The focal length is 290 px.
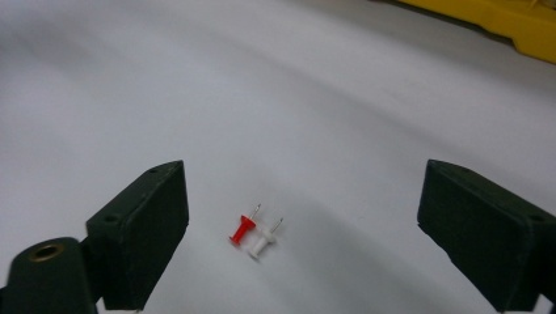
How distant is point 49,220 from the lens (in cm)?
15.6

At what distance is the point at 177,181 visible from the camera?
0.09 metres

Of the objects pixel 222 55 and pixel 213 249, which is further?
pixel 222 55

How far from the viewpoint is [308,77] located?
0.20 m

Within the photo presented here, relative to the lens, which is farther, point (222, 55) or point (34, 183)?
point (222, 55)

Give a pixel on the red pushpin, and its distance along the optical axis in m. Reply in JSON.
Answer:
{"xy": [243, 230], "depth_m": 0.142}

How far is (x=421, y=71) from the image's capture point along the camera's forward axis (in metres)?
0.20

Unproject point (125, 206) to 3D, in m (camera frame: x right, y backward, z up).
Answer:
(-0.036, -0.067, -0.012)

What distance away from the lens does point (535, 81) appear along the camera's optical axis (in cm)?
18.2

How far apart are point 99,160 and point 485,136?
231 millimetres

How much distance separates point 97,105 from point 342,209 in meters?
0.19

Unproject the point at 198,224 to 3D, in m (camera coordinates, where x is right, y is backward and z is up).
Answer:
(-0.041, -0.147, -0.035)

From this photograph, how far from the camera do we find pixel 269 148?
0.17m

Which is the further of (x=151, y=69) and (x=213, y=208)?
(x=151, y=69)

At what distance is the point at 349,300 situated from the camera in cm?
12.1

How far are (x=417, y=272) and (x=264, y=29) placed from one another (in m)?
0.21

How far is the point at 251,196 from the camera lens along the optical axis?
15.3 cm

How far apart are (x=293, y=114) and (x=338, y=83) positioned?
0.139ft
